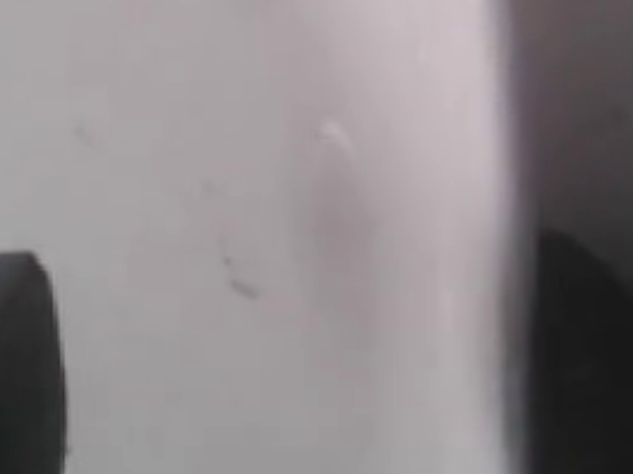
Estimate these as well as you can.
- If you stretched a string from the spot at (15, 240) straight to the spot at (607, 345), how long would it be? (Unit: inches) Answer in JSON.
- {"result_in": 3.5}
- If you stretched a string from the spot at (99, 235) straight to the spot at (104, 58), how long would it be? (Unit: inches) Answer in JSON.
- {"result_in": 1.0}
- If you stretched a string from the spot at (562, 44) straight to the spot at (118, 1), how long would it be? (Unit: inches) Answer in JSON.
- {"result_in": 2.3}
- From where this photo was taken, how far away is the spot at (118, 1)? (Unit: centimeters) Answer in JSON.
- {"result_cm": 14.4}
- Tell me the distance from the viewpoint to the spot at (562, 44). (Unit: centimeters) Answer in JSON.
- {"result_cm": 11.5}
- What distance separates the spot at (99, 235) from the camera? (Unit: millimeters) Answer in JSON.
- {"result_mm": 157}
